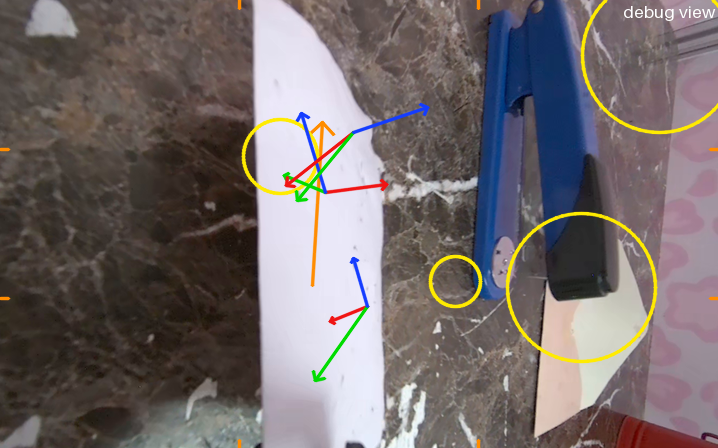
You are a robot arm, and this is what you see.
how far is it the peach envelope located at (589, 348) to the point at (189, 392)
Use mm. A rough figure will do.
About 373 mm

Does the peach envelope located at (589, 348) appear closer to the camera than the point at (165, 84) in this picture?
No

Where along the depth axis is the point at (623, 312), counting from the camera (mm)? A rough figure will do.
About 392 mm

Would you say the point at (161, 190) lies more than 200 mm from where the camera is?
No

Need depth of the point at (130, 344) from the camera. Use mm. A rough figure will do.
About 90 mm

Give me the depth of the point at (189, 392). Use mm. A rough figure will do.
About 101 mm

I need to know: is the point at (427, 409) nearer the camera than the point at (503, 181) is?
Yes

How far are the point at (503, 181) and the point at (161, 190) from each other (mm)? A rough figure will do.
About 184 mm

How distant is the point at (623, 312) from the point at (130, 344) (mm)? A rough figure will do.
About 441 mm

